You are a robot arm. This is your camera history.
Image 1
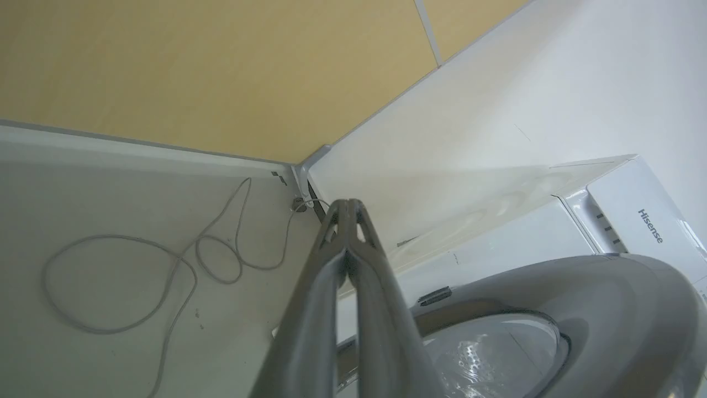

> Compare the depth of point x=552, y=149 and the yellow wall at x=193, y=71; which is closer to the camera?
The yellow wall at x=193, y=71 sits closer.
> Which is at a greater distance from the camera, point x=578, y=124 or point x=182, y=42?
Point x=578, y=124 is farther.
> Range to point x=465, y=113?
Close to 98.6 cm.
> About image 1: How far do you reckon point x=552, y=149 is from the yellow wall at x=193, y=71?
roughly 98.1 cm
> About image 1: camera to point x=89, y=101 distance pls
49.7 cm from the camera.
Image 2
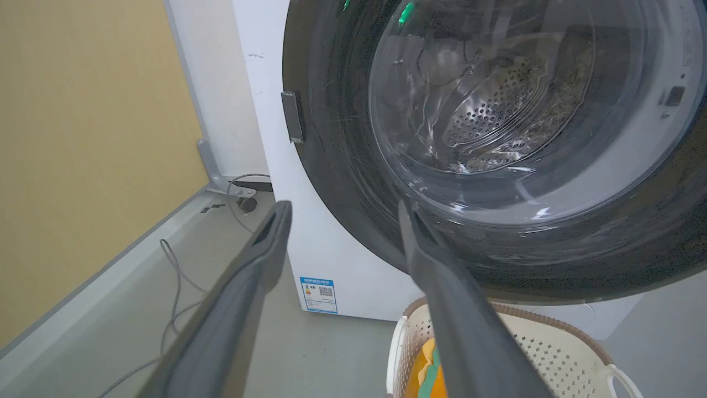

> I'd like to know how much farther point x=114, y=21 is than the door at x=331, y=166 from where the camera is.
by 28.4 cm
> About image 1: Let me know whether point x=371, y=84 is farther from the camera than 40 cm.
yes
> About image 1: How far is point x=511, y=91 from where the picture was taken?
It's 91.8 cm away.
